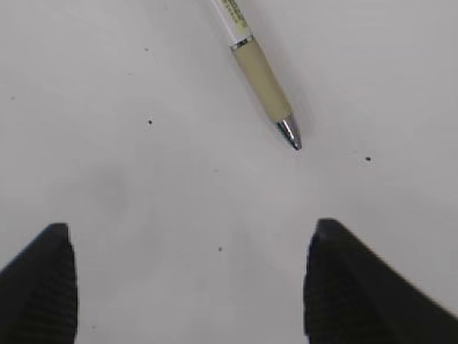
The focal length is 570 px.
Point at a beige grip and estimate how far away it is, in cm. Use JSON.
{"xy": [251, 58], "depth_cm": 24.6}
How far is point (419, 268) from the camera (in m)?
0.266
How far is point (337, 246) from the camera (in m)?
0.103
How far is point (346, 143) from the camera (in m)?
0.260
